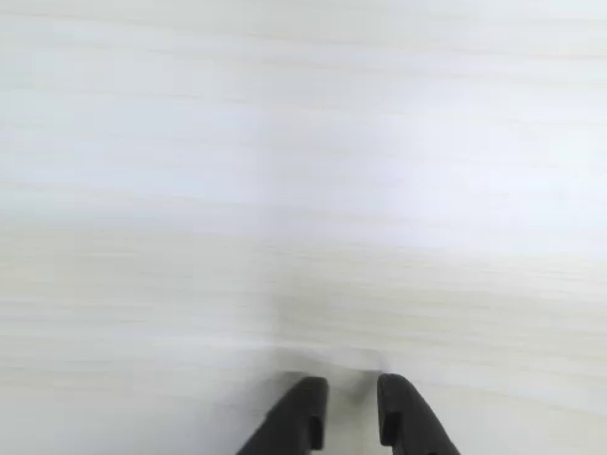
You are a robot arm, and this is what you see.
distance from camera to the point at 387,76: 13.5 centimetres.
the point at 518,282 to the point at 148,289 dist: 11.5 centimetres.
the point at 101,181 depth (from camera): 13.4 centimetres.
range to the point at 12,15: 13.5 centimetres.
